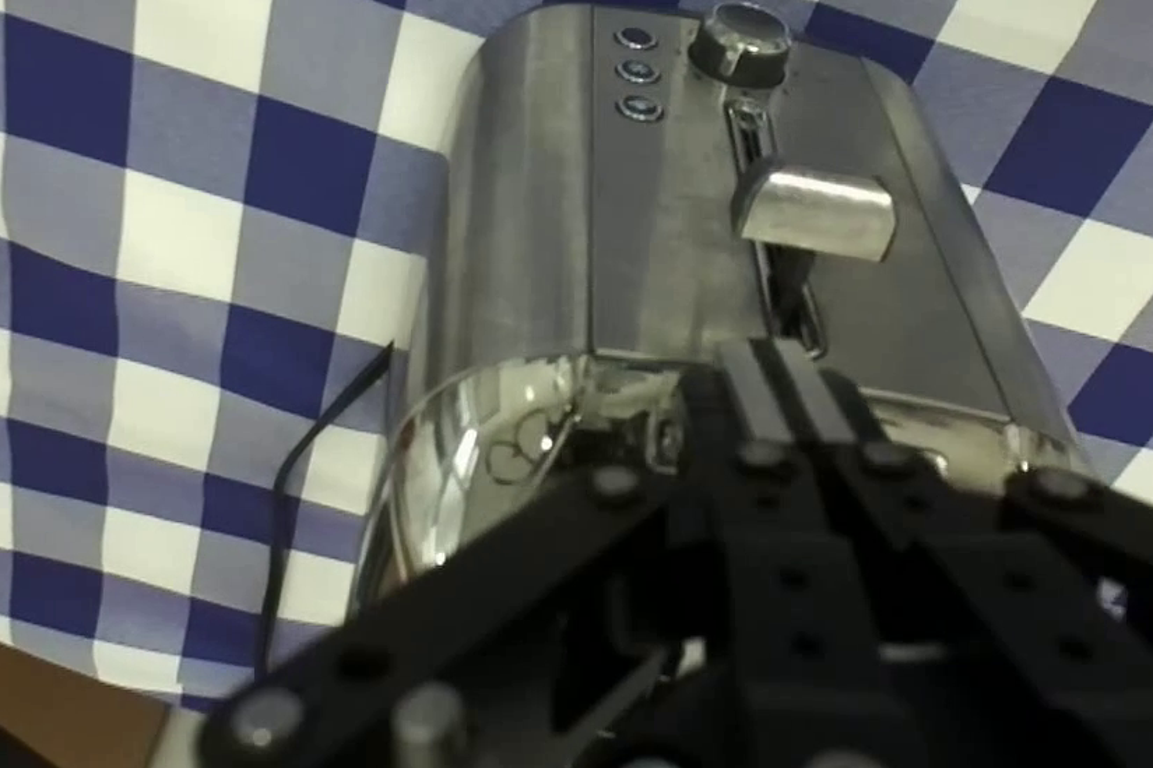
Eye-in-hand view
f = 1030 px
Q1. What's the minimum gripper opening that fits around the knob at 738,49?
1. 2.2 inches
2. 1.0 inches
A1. 2.

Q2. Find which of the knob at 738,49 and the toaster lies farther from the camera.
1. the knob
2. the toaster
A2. 1.

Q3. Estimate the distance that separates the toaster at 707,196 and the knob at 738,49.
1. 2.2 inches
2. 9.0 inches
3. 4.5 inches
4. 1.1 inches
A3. 1.

